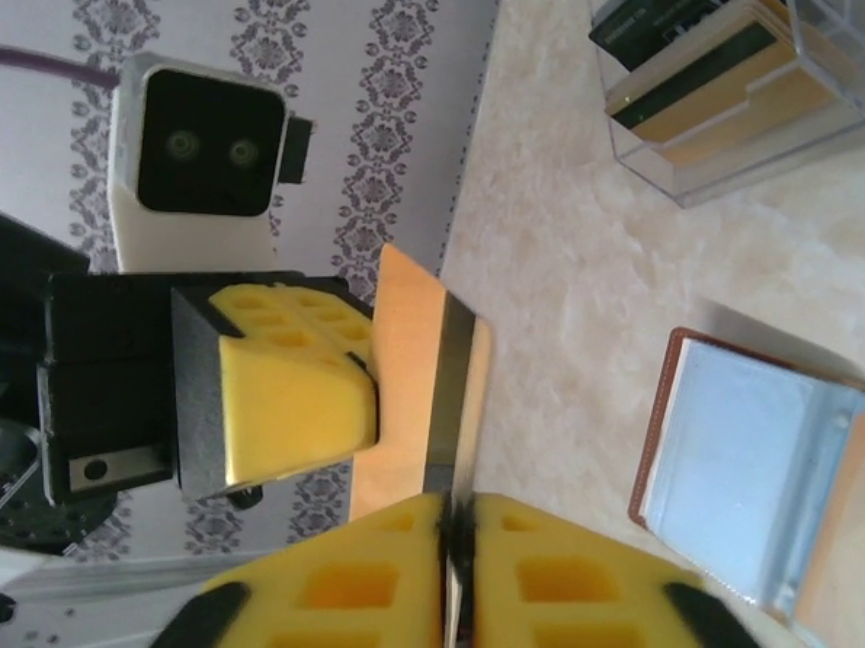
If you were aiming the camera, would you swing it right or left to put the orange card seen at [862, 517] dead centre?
right
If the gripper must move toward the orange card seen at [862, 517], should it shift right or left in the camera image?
right
